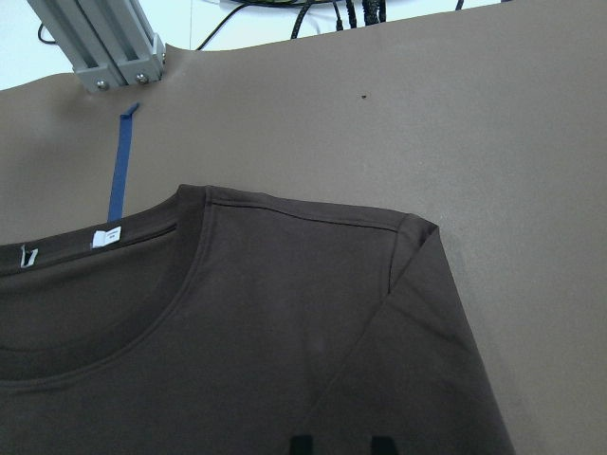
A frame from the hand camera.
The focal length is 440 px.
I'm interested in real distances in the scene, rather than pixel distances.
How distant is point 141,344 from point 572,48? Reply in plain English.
Measured point to point, point 572,48 and point 141,344 are 37.0 centimetres apart.
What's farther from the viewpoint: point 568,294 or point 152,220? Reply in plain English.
Seen from the camera, of point 568,294 and point 152,220 the further one is point 152,220.
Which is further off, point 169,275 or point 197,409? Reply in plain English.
Given point 169,275 and point 197,409, the farther one from the lens is point 169,275.
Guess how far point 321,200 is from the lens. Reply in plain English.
Point 321,200 lies at roughly 29.4 centimetres from the camera.
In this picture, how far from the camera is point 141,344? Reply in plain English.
Point 141,344 lies at roughly 25.8 centimetres from the camera.
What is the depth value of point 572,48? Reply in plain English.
The z-distance from the camera to point 572,48 is 33.2 centimetres.
